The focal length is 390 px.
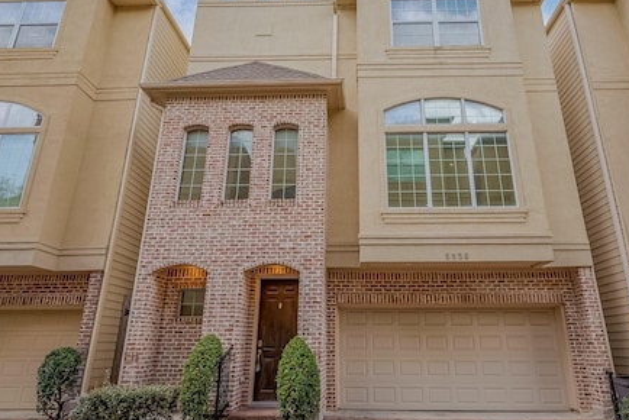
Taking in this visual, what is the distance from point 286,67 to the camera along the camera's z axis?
10510mm

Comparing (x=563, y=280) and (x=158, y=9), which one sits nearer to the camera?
(x=563, y=280)

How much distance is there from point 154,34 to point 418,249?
30.0ft

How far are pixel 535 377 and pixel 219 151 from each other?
851cm

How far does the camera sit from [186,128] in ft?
29.9

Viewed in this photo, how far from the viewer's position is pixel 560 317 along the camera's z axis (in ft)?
27.9

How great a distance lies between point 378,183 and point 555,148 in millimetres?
4563

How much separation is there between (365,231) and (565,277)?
4.73 metres

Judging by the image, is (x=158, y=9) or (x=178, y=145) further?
(x=158, y=9)

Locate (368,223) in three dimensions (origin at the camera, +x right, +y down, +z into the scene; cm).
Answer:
(114, 26, 797)

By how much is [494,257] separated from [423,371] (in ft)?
10.2

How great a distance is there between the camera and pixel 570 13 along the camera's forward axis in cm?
955

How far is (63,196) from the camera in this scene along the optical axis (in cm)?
920

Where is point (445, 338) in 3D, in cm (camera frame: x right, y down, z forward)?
(300, 288, 880)

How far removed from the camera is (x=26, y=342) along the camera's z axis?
9.60m

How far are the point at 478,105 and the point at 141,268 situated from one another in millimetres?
8054

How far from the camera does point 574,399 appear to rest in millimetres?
8009

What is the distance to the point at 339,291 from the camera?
8.88 metres

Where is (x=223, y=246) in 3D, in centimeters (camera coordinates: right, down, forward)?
(-177, 71, 806)

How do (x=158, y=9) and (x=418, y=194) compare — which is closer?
(x=418, y=194)

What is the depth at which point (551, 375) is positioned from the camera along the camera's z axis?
8.36 meters
